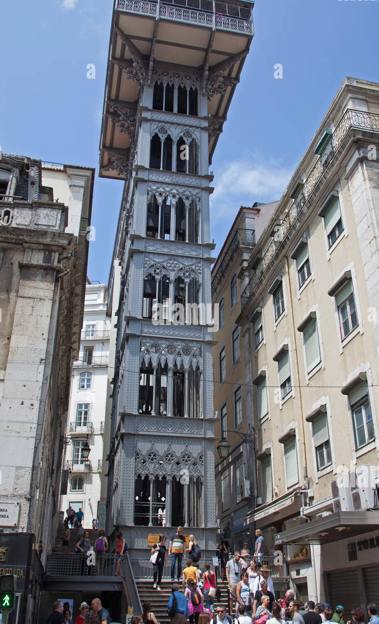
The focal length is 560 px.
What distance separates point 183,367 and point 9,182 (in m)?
13.0

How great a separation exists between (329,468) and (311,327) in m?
5.75

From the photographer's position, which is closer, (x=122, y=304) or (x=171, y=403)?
(x=171, y=403)

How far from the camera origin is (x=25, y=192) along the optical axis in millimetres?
17160

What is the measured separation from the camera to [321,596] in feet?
58.6

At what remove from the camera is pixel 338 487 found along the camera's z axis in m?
16.7

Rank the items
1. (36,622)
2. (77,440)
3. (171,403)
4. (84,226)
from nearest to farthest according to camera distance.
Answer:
(36,622)
(84,226)
(171,403)
(77,440)

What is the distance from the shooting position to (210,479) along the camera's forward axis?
2482cm

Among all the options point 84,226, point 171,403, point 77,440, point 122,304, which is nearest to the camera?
point 84,226

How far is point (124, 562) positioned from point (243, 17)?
109 feet

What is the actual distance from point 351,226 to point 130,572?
13.3 metres

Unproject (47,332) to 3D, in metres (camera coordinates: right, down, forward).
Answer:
(-3.65, 0.53, 14.29)

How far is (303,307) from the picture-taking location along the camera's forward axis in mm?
22959

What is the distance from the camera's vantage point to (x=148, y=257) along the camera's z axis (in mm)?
29344

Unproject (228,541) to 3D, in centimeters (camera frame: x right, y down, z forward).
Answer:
(212, 1233, 2923)

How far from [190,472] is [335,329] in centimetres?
988

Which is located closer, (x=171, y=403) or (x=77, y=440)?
(x=171, y=403)

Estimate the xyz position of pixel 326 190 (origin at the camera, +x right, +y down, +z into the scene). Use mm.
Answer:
(5272, -4689, 21790)

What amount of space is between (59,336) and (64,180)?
247 inches

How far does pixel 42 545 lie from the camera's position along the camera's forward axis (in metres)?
16.3

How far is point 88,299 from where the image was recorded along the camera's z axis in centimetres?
5866

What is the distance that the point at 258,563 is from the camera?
15.7 meters
